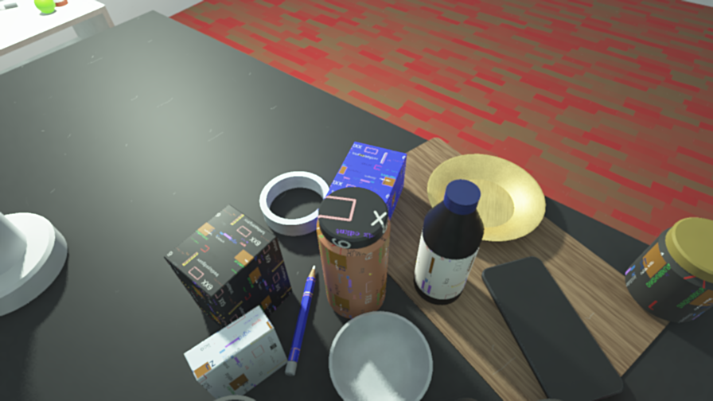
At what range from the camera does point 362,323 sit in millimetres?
423

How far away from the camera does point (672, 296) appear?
15.97 inches

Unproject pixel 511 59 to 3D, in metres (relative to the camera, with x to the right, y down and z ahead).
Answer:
(0.892, -0.814, 2.332)

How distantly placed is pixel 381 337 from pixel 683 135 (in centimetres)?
213.4

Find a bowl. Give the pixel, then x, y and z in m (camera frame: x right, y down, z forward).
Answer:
(380,359), at (0.025, 0.163, 0.414)

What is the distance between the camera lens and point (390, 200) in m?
0.492

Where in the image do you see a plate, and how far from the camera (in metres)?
(500, 193), 0.553 metres

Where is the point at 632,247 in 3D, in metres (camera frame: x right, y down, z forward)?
(0.341, 0.059, 0.501)

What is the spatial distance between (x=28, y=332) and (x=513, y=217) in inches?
22.91

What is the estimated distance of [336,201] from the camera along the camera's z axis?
358 millimetres

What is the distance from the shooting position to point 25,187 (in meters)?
0.585

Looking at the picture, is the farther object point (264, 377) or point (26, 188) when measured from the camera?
point (26, 188)

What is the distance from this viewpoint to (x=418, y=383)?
1.270 ft

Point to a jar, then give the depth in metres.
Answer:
(354, 249), 0.344 metres

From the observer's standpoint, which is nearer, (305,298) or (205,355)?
(205,355)

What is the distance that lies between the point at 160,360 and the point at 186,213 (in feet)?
0.648

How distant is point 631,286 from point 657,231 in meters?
1.372

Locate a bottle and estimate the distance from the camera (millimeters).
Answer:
(449,243), 367 millimeters

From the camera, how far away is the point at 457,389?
0.398m

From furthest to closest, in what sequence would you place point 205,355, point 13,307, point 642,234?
point 642,234 → point 13,307 → point 205,355

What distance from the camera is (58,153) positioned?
24.79 inches
